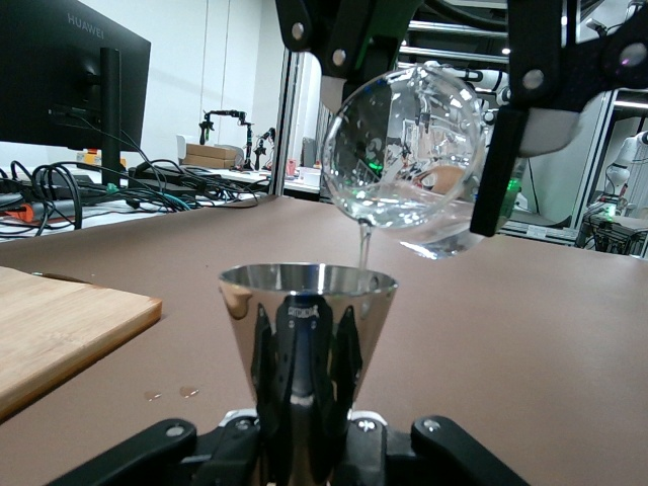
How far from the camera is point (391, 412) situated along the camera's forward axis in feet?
0.882

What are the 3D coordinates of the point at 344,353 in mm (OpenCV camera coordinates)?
(4, 24, 88)

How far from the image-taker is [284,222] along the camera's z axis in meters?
0.926

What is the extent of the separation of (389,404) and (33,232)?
58.2 centimetres

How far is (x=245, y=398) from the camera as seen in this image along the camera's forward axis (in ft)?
0.860

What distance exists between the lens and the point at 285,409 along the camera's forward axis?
9.1 cm

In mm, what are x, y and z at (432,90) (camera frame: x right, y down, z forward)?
(65, -96, 240)

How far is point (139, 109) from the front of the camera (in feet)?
3.764

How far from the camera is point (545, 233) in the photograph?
170.5 cm

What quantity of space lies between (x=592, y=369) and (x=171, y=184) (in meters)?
1.038

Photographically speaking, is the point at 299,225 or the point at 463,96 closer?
the point at 463,96

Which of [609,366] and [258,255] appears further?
[258,255]

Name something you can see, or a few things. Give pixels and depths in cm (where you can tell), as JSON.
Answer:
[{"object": "clear glass beaker", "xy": [405, 152]}, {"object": "small conical steel cup", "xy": [309, 304], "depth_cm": 8.4}]

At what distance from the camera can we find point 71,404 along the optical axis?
0.232 meters

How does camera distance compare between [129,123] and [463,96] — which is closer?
[463,96]

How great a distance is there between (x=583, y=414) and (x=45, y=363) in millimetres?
380

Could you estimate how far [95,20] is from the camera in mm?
912

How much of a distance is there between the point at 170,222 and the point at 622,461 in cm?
73.1
